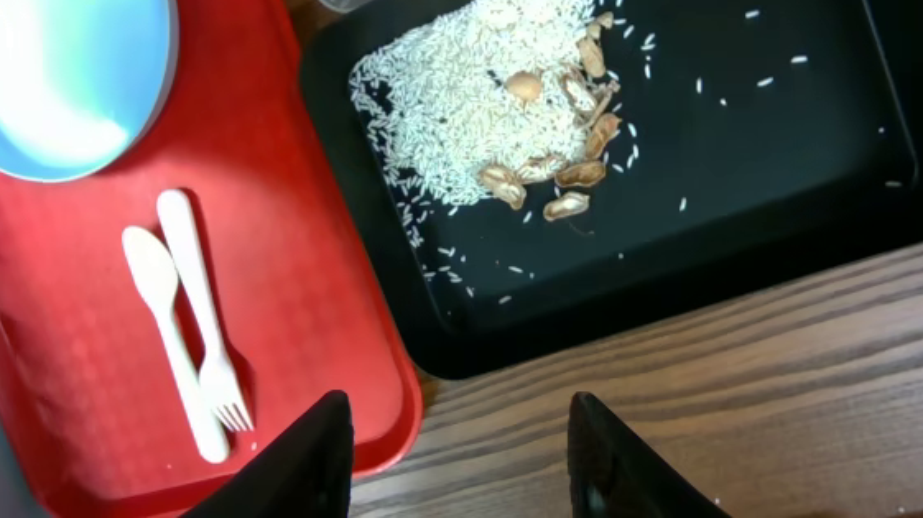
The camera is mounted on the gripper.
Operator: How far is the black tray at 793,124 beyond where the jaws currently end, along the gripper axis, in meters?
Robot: Approx. 0.181 m
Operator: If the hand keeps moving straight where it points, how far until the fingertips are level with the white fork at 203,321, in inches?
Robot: Approx. 8.0 in
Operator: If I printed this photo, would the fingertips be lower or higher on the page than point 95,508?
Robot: Higher
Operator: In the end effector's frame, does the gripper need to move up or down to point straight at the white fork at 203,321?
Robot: Down
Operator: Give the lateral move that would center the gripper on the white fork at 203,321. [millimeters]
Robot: Left by 161 mm
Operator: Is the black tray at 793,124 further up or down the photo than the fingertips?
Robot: Up
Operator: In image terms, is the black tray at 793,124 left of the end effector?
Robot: Nope
